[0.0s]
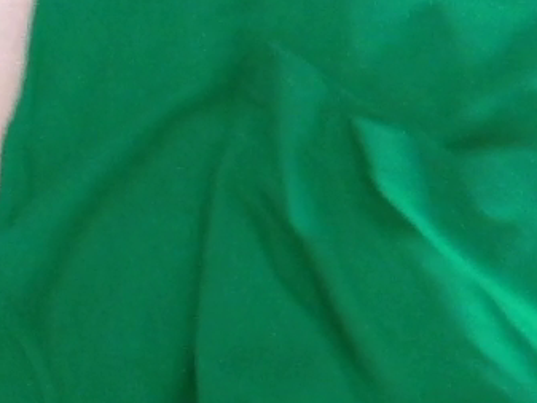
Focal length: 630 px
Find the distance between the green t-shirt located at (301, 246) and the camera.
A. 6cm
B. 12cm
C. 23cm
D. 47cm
C. 23cm
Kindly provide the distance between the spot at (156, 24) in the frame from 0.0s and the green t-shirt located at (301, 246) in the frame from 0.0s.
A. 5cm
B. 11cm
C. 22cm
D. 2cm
B. 11cm
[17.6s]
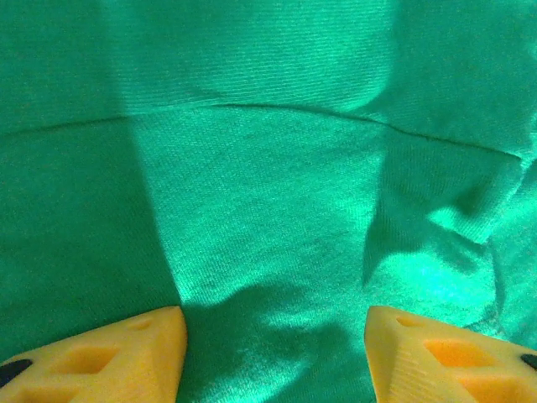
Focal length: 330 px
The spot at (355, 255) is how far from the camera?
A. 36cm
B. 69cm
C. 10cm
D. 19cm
C. 10cm
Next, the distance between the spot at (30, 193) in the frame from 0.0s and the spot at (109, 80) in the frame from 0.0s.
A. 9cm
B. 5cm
B. 5cm
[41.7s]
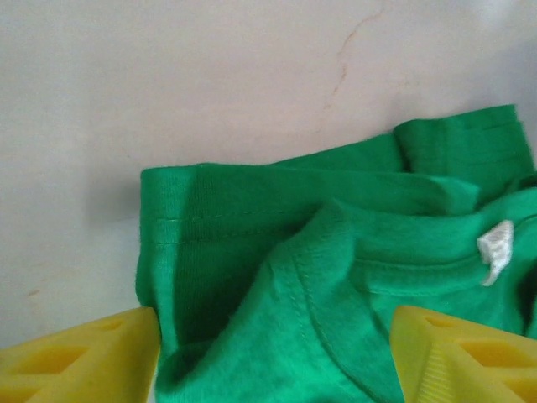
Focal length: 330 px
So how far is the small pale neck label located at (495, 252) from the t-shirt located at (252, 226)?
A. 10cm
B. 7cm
A. 10cm
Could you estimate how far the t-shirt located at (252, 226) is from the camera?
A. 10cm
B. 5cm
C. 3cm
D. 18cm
A. 10cm
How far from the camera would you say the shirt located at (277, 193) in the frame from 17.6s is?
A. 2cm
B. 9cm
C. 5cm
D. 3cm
B. 9cm
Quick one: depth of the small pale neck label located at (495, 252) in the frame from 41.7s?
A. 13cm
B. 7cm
A. 13cm
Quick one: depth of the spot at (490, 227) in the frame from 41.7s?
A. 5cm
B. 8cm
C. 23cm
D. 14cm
D. 14cm
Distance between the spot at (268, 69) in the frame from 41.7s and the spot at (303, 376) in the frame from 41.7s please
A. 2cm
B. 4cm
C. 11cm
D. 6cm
C. 11cm
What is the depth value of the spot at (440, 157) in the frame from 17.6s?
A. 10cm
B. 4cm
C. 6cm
A. 10cm
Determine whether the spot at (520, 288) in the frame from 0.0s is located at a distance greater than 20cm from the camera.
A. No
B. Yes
B. Yes
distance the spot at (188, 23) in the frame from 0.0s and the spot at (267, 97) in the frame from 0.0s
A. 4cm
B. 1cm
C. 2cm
A. 4cm
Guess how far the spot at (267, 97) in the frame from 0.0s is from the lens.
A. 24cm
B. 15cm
A. 24cm
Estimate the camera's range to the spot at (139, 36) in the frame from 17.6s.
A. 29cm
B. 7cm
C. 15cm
B. 7cm
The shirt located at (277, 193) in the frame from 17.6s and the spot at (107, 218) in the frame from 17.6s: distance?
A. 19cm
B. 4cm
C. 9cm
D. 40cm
B. 4cm
